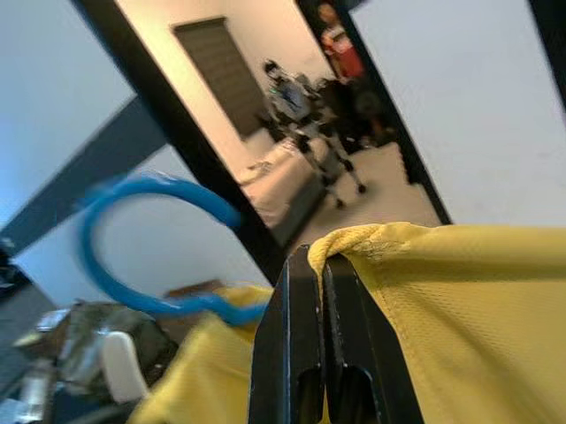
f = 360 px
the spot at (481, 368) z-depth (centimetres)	11
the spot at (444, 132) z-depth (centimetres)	93
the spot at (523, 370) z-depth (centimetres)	10
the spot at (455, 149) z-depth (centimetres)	94
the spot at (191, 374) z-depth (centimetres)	11
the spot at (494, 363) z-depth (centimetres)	11
